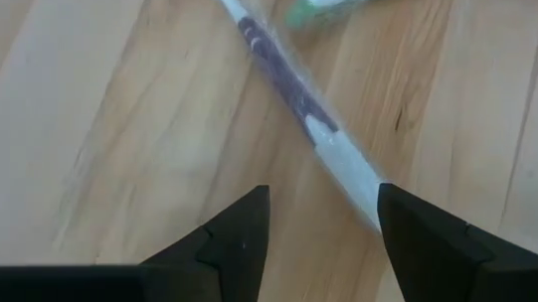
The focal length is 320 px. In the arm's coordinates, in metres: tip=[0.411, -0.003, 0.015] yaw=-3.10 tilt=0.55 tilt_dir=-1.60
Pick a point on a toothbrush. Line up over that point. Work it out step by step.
Toothbrush: at (339, 154)
Spot straight below the gripper: (321, 194)
Gap right in the picture ≈ 0.008 m
Gap up in the picture ≈ 0.017 m
Picture right, in the arm's axes = (cos(yaw), sin(yaw)) = (cos(-3.10), sin(-3.10)) = (-0.999, -0.042)
Picture up, in the arm's axes = (-sin(yaw), cos(yaw)) = (0.042, -0.999)
Move = gap right × picture right + gap up × picture up = 0.008 × (-0.999, -0.042) + 0.017 × (0.042, -0.999) = (-0.007, -0.017) m
Goal = tip + move = (0.411, -0.003) + (-0.007, -0.017) = (0.404, -0.020) m
Distance to move = √((-0.007)² + (-0.017)²) = 0.018 m
Lined up before the move (within 0.02 m)? 0.018 < 0.02, so yes
